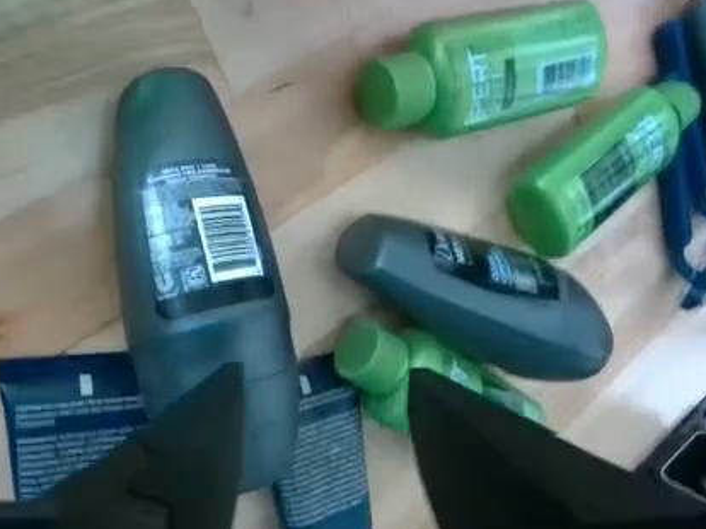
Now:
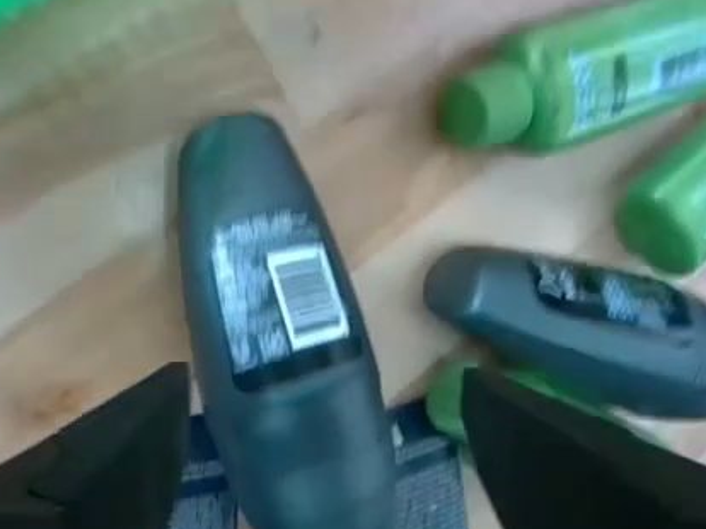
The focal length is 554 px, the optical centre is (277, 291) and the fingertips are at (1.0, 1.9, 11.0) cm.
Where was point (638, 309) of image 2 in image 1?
[516, 276]
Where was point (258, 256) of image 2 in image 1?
[185, 198]
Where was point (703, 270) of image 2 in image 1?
[578, 256]
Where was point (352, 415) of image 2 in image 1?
[262, 346]
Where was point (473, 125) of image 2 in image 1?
[384, 106]
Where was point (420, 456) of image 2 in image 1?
[325, 404]
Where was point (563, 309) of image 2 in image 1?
[454, 273]
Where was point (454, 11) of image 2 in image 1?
[373, 5]
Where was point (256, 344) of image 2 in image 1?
[178, 275]
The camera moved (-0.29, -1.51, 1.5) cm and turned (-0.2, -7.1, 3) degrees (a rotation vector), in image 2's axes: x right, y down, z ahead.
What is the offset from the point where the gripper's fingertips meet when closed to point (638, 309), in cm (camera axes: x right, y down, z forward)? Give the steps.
Same point in image 1: (516, 276)
Lens distortion: small
Without the rotation = (516, 276) rotated by (0.2, 7.1, -3) degrees = (601, 258)
Shift in y = 258 - 309 = -51 px
Pixels from centre = 258 - 291 = -33 px
Depth = (focal length * move down - pixels from centre * move ahead) / shift = (554 * (-1.51) - (-33) * 1.5) / (-51) = (-836.54 - (-49.5)) / (-51) = -787.04 / (-51) = 15.4 cm
Right of the camera = (x - centre x) * depth / focal length = (638 - 277) * 15.4 / 554 = 10.0 cm
Down from the camera = (y - centre y) * depth / focal length = (309 - 291) * 15.4 / 554 = 0.5 cm
Offset = (right, down, depth) - fingertips = (10.0, 0.5, 15.4) - (1.0, 1.9, 11.0) = (9.0, -1.4, 4.4) cm
Would the fingertips close on that exact spot? no
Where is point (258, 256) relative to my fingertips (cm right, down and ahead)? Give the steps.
Same point in image 1: (185, 198)
Lens distortion: small
Without the rotation = (185, 198) rotated by (0.2, 7.1, -3) degrees = (250, 200)
Shift in y = 200 - 256 = -56 px
Pixels from centre = 200 - 291 = -91 px
Depth = (focal length * move down - pixels from centre * move ahead) / shift = (554 * (-1.51) - (-91) * 1.5) / (-56) = (-836.54 - (-136.5)) / (-56) = -700.04 / (-56) = 12.5 cm
Right of the camera = (x - centre x) * depth / focal length = (258 - 277) * 12.5 / 554 = -0.4 cm
Down from the camera = (y - centre y) * depth / focal length = (256 - 291) * 12.5 / 554 = -0.8 cm
Offset = (right, down, depth) - fingertips = (-0.4, -0.8, 12.5) - (1.0, 1.9, 11.0) = (-1.4, -2.7, 1.5) cm
Would the fingertips close on that exact spot? no
